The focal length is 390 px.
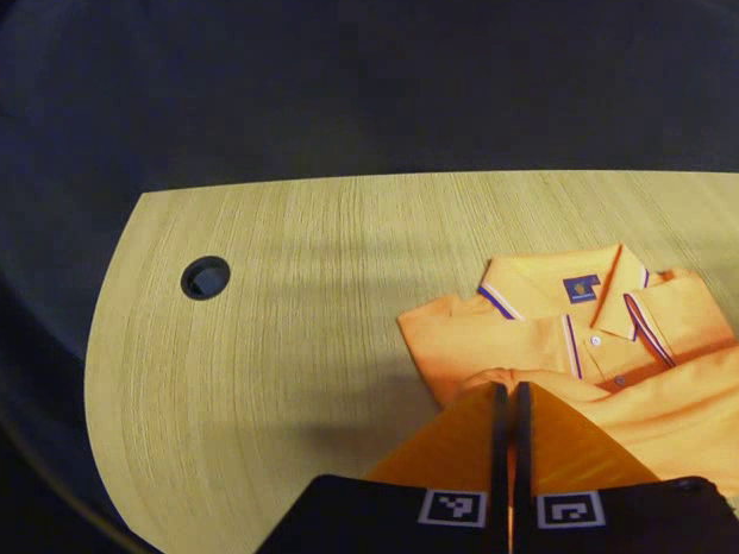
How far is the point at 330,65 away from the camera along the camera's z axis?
12.14 inches

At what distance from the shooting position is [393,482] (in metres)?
0.088

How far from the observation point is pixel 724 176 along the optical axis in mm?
424

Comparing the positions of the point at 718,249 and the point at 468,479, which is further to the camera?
the point at 718,249

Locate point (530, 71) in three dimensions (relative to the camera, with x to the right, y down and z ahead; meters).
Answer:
(0.142, -0.228, 0.296)

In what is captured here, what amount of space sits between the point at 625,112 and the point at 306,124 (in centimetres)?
37.3

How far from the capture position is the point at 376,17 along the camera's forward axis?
0.259 meters

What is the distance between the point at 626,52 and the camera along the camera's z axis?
0.253 meters

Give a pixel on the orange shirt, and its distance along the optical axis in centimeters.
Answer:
[582,334], 29.5 centimeters

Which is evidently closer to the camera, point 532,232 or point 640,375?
point 640,375

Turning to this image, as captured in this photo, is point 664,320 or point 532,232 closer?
point 664,320

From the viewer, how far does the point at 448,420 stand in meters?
0.118

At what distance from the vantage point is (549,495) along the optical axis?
0.066 m

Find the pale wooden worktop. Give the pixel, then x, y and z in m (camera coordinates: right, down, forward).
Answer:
(273, 352), at (-0.088, 0.075, 0.324)

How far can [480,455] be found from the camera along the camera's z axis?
94 mm

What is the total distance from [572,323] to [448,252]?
147 millimetres

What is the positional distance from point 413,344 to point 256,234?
22.2 centimetres

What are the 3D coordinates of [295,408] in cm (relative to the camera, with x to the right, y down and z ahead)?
(-6.7, 11.9, 29.1)

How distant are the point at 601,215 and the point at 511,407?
380 millimetres
